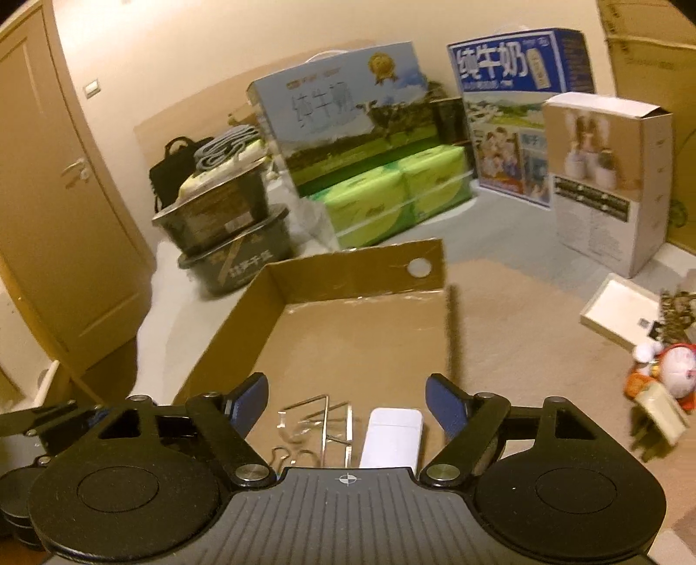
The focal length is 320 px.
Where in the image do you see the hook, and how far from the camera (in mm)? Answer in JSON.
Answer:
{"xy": [318, 426], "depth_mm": 257}

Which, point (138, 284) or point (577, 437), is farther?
point (138, 284)

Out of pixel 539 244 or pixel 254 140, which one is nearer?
pixel 539 244

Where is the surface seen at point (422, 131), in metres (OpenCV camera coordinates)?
(0.127, -0.285, 0.485)

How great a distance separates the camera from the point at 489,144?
0.466 meters

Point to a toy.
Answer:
(670, 370)

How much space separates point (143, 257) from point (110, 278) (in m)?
0.231

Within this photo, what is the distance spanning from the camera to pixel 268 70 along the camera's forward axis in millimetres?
1236

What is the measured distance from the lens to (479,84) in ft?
1.311

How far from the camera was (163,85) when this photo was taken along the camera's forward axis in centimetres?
108.9

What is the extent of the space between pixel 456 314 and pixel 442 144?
356 millimetres

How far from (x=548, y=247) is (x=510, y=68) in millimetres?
263

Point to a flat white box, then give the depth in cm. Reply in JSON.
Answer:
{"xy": [622, 313], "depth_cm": 23.0}

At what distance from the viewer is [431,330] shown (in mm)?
306

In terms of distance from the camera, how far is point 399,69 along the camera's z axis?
1.374 ft

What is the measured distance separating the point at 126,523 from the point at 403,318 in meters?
0.312

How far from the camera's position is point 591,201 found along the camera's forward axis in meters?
0.270

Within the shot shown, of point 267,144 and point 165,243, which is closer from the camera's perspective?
point 267,144

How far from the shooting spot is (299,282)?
0.387 m

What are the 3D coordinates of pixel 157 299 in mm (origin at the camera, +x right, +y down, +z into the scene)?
(-405, -4, 615)
